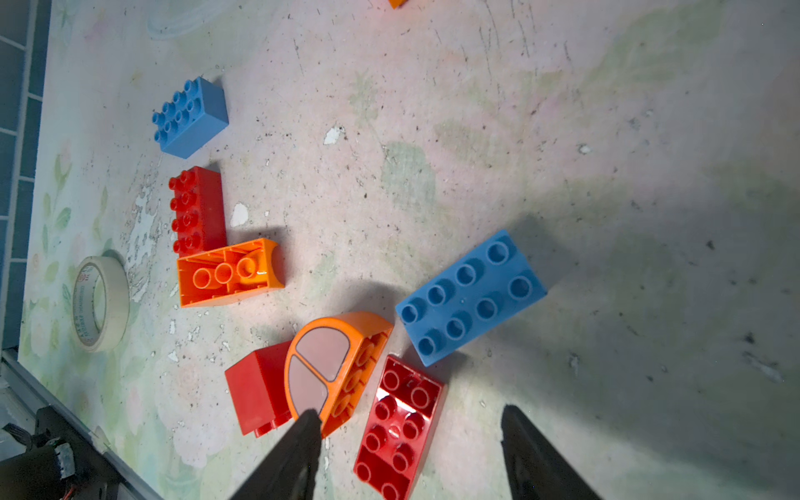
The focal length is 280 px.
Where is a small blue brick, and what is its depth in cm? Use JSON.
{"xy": [190, 118], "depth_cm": 22.5}
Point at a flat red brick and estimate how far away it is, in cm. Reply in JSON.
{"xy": [389, 458], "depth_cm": 14.2}
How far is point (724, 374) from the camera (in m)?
0.105
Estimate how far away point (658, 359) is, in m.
0.113
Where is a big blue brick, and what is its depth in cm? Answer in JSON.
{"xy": [469, 293], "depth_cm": 12.6}
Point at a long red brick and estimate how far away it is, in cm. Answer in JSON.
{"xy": [198, 211], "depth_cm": 21.7}
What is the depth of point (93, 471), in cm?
29.6
